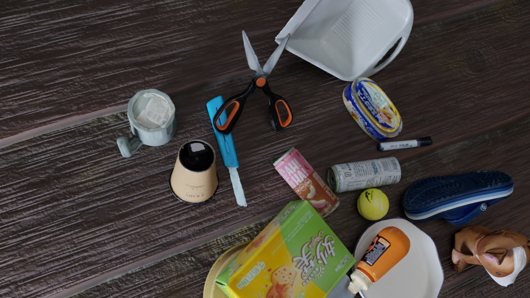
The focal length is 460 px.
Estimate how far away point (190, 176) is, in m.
0.786
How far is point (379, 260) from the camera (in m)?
0.844
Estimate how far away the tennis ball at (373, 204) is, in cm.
95.3
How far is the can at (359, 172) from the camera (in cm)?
95.9
